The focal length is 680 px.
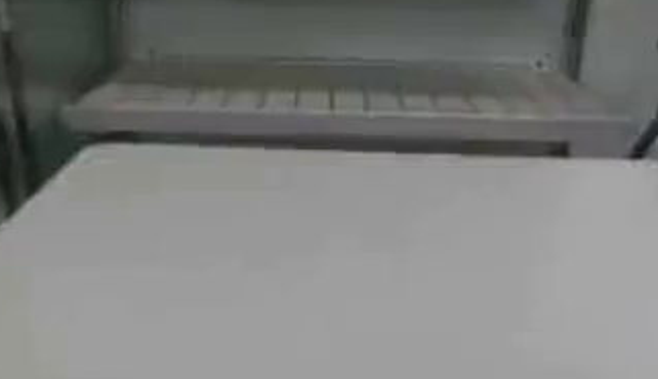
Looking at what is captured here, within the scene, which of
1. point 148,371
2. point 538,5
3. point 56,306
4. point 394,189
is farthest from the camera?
point 538,5

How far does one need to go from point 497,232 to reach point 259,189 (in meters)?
0.208

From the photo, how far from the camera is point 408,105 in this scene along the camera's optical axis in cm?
115.2

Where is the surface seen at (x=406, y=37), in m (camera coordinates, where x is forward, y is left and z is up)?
(1.401, -0.157, 0.302)

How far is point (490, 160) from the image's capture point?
0.688 metres

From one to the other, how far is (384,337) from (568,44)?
117.0 centimetres

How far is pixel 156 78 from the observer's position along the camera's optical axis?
4.162 feet

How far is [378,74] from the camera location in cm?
134.0

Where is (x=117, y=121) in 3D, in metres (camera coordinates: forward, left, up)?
(1.077, 0.331, 0.104)

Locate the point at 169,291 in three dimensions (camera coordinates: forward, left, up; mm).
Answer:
(428, 102, -66)

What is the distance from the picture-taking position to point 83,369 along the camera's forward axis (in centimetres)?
35.0

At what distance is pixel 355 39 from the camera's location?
4.601 ft

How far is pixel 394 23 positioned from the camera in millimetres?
1392

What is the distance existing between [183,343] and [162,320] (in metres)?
0.027

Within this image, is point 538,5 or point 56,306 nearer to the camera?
point 56,306

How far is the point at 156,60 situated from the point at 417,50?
1.731ft

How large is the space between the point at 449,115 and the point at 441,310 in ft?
2.295

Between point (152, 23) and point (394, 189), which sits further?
point (152, 23)

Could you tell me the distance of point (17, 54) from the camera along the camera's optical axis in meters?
0.953

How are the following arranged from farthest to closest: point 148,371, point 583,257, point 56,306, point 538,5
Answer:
point 538,5
point 583,257
point 56,306
point 148,371

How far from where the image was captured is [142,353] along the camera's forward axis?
366 millimetres

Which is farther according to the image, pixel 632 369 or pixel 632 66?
pixel 632 66

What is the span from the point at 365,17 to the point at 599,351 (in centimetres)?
109.9
